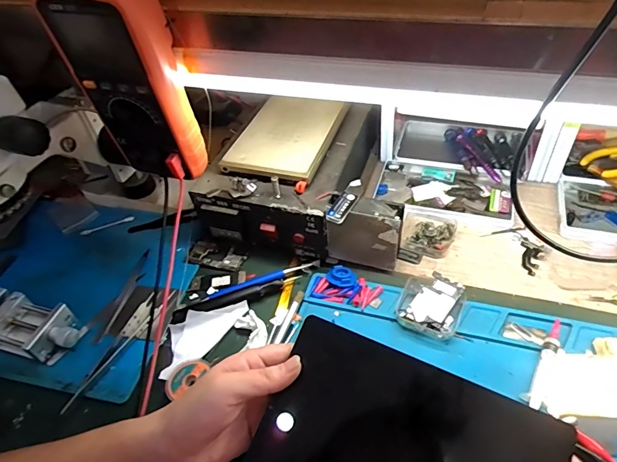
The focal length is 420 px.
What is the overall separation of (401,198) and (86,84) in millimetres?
390

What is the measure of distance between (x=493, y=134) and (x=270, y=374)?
1.708 feet

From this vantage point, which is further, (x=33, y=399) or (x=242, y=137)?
(x=242, y=137)

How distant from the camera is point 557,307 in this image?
435 millimetres

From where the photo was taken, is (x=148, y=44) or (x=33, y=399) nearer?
(x=148, y=44)

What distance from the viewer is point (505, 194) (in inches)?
21.70

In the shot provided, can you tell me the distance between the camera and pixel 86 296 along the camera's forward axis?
0.519m

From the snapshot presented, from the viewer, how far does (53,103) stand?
0.494m

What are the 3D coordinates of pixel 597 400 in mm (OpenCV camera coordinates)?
(254, 148, 362)

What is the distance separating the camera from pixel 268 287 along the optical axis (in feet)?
1.577

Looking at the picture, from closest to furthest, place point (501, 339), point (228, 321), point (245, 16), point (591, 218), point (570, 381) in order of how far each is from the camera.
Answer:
point (245, 16) → point (570, 381) → point (501, 339) → point (228, 321) → point (591, 218)

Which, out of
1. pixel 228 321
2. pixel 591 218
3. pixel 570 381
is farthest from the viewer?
pixel 591 218

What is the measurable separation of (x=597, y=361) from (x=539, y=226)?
18.4 cm

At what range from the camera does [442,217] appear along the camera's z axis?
0.537m

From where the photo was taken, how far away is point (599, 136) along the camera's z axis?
1.897 ft

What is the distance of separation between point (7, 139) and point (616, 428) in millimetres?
576

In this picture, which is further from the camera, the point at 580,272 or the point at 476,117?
the point at 476,117

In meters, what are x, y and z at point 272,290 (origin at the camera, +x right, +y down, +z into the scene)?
(-0.041, 0.069, 0.480)

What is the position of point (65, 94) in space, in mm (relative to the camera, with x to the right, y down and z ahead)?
(-286, -160, 498)

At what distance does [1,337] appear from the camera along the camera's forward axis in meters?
0.458

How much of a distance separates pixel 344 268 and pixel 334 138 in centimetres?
16.6

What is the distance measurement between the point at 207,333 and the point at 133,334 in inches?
3.14

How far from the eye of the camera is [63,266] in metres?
0.562
